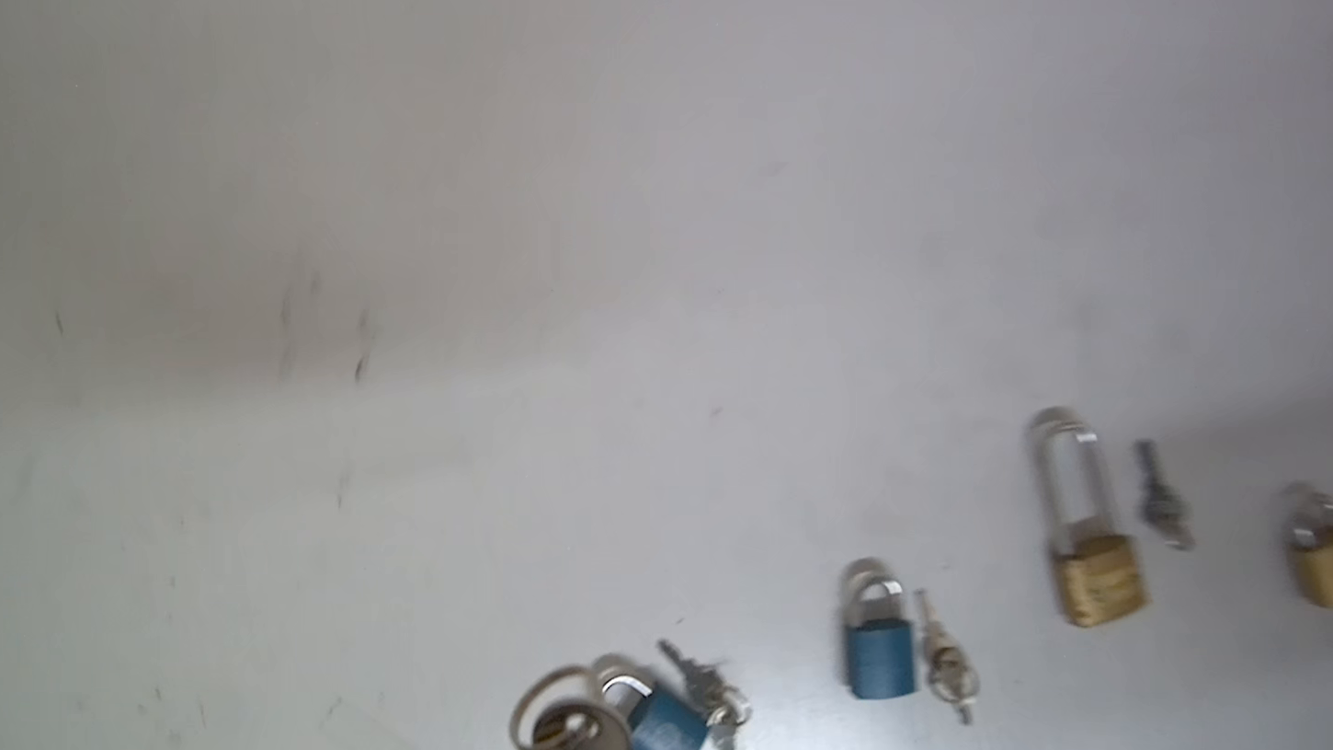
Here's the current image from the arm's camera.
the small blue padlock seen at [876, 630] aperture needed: 2.4 cm
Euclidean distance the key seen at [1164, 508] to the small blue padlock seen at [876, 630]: 13.2 cm
